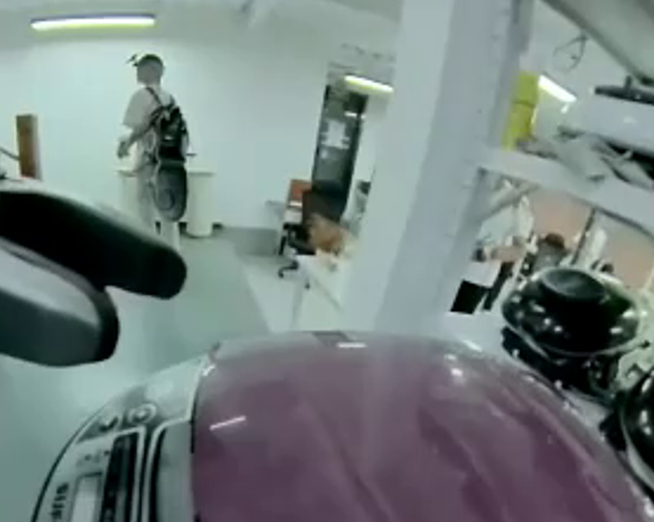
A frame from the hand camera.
How far away from the viewer does the surface at column 227, row 154 sit? A rough figure will do. Somewhere near 169 in.
How far off is the surface at column 227, row 154 from the surface at column 345, row 490? A rough figure will do. About 178 in, straight-line.
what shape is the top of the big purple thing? rounded, like a dome
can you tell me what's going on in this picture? it's a close view of a shiny purple-topped appliance with a control panel, in a white-walled room where someone stands in the background near a doorway and shiny black items sit off to the right.
Which lies at a shorter distance from the camera: the glossy purple-lidded rice cooker at column 407, row 475 or the surface at column 242, row 504? The surface at column 242, row 504 is nearer.
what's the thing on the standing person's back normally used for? carrying belongings
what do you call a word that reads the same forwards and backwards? a palindrome
